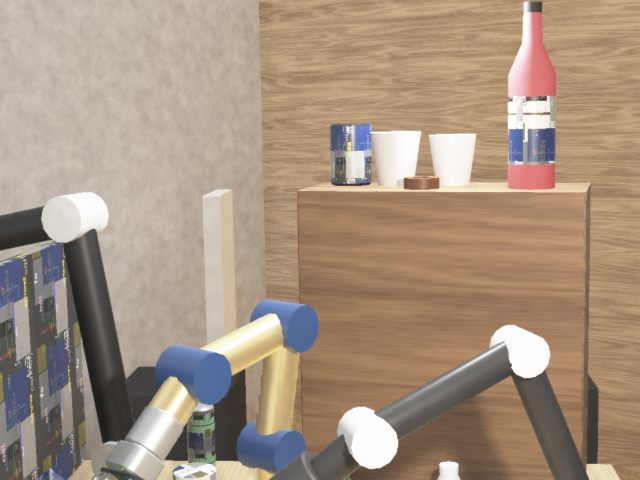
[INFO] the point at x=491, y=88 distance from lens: 14 ft
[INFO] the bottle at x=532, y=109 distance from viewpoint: 5 ft
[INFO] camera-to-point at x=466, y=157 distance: 6 ft
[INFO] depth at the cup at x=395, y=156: 6 ft
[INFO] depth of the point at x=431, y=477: 6 ft
